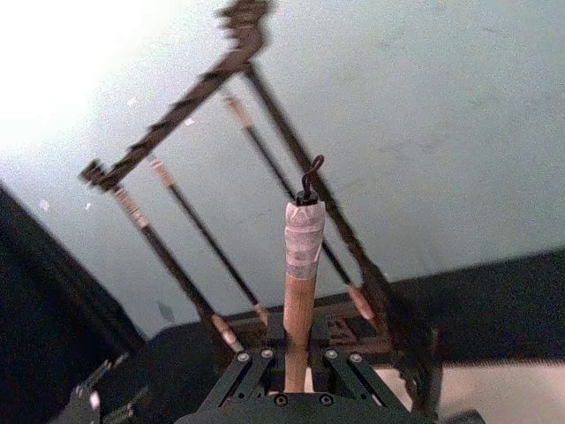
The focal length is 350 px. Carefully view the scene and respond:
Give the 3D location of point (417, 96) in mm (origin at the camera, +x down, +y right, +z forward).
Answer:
(-125, 148, 374)

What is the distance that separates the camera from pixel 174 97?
1.732 ft

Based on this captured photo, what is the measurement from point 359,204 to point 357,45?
20.0 centimetres

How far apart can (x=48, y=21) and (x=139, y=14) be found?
20.5 centimetres

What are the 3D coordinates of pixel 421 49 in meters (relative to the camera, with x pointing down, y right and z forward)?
(-0.165, 0.143, 0.350)

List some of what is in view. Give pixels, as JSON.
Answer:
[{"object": "handle", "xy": [300, 266]}]

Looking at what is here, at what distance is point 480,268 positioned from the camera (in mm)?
428

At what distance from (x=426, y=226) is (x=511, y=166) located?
0.12 metres

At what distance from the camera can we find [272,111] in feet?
0.85

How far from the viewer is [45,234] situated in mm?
974

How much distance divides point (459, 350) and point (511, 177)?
0.628 feet

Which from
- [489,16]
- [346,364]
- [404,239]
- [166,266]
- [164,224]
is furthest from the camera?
[164,224]

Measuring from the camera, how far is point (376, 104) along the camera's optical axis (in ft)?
1.30

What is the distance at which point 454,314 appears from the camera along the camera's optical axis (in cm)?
38.9

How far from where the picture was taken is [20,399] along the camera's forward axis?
0.84 meters

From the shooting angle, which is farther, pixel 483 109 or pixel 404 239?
pixel 404 239

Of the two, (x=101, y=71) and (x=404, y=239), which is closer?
(x=404, y=239)

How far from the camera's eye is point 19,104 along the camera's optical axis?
726mm
